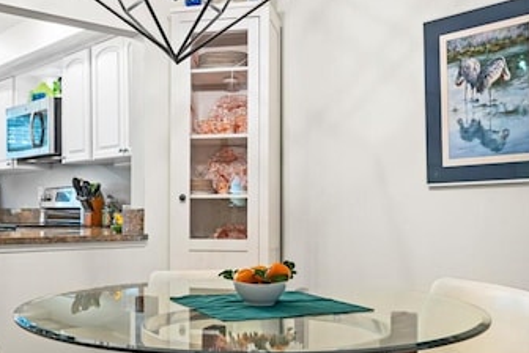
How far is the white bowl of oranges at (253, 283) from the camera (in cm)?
181.5
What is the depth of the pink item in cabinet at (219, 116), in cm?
337.9
